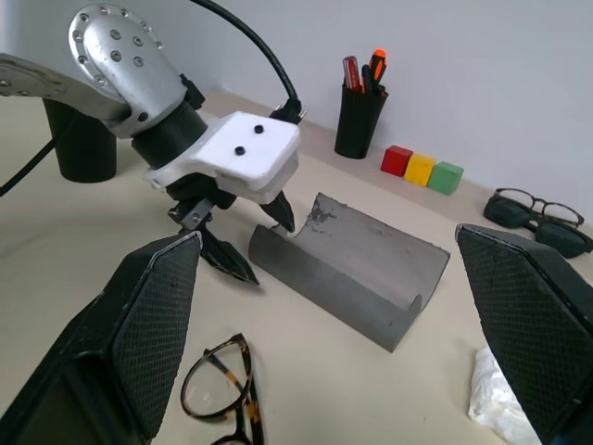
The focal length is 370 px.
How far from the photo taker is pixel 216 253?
29.9cm

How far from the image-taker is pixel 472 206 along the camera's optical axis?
558 millimetres

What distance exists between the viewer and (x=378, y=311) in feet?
0.907

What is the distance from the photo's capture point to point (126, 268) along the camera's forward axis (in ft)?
0.241

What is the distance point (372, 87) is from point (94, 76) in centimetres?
49.6

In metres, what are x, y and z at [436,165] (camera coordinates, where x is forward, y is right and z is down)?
(0.584, 0.234, -0.089)

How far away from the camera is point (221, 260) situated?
0.981 ft

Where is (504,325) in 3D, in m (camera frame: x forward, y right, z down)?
(0.079, 0.047, 0.023)

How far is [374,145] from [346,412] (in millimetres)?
600

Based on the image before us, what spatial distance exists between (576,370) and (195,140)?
237 millimetres

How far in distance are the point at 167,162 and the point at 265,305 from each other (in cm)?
13.3

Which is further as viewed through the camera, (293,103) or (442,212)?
(442,212)

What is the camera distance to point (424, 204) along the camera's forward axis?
53.5cm

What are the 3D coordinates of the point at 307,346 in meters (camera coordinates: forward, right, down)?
(0.267, 0.012, 0.091)

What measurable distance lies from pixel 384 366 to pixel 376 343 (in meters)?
0.021

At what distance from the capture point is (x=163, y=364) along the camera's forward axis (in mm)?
75

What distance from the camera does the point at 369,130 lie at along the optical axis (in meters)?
0.635

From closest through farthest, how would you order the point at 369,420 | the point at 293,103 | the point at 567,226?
the point at 369,420
the point at 293,103
the point at 567,226

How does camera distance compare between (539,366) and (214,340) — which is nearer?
(539,366)

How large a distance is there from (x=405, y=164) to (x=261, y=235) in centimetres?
37.2

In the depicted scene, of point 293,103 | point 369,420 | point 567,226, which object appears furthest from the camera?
point 567,226

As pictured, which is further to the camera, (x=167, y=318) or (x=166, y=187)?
(x=166, y=187)

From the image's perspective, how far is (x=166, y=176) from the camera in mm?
250
